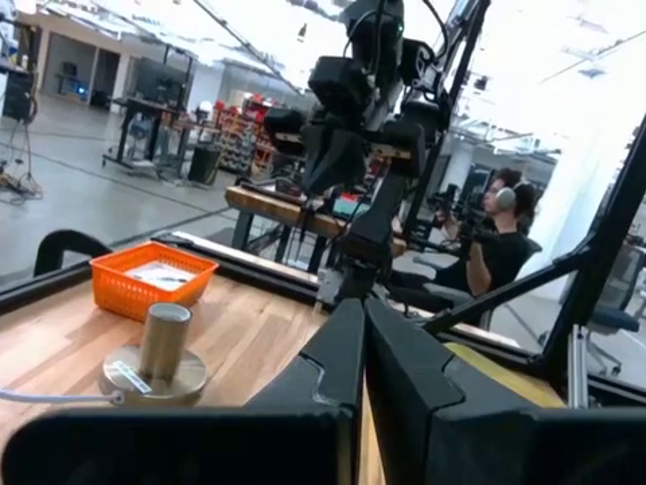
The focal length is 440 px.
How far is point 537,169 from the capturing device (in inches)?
160.42

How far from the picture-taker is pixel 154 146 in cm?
458.6

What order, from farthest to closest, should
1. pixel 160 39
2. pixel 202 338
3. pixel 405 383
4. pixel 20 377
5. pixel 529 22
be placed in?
1. pixel 160 39
2. pixel 529 22
3. pixel 202 338
4. pixel 20 377
5. pixel 405 383

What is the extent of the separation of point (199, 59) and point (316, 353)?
15.795ft

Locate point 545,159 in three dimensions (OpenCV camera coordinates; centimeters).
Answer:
(209.0, -77.6, 403.6)

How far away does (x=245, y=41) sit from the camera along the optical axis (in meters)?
4.07

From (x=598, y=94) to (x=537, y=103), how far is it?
0.48 meters

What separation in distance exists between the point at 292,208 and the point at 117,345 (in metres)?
1.39

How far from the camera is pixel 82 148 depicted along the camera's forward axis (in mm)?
4803

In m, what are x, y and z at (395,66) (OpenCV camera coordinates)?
(0.076, -0.185, 0.459)

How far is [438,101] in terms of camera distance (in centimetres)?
50.3

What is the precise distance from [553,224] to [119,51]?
14.815 ft

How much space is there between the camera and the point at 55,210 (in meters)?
3.40

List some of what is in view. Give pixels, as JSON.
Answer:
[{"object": "person", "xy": [491, 245]}]

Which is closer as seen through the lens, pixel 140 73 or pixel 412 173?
pixel 412 173

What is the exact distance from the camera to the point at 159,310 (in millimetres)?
416

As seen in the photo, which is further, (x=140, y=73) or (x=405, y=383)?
(x=140, y=73)

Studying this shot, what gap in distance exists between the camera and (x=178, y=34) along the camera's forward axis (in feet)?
13.99
